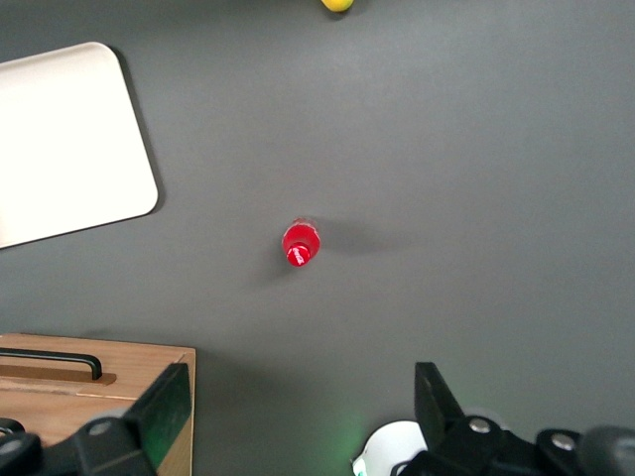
depth order the coke bottle at (301, 245) vs pixel (159, 252) - farther: pixel (159, 252)
depth at pixel (147, 322): 65 centimeters
pixel (137, 203) distance from lens: 61 centimeters
pixel (237, 376) distance from viewpoint: 67 centimeters
pixel (489, 203) camera depth: 63 centimeters
pixel (145, 96) z distance from camera: 59 centimeters
pixel (609, 268) depth from viewpoint: 65 centimeters
